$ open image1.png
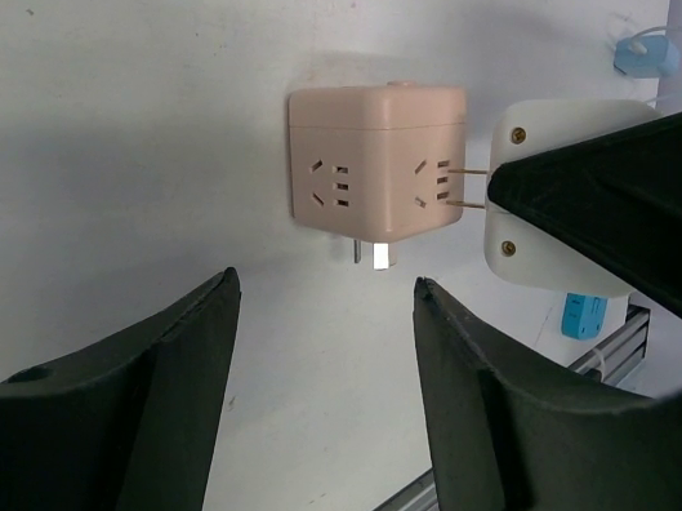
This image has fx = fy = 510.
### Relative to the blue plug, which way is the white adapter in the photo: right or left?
left

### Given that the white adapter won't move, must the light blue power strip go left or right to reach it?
left

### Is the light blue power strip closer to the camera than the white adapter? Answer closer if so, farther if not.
farther

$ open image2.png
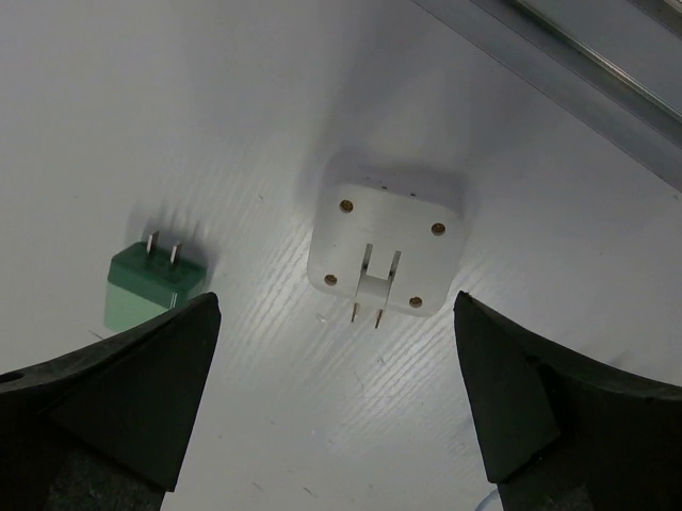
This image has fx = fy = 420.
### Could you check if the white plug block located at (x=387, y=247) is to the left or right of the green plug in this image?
right

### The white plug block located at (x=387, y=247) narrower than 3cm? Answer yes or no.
no

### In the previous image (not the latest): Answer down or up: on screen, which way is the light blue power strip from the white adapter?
down

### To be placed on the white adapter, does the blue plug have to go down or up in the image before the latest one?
down

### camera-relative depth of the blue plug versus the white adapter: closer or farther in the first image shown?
farther

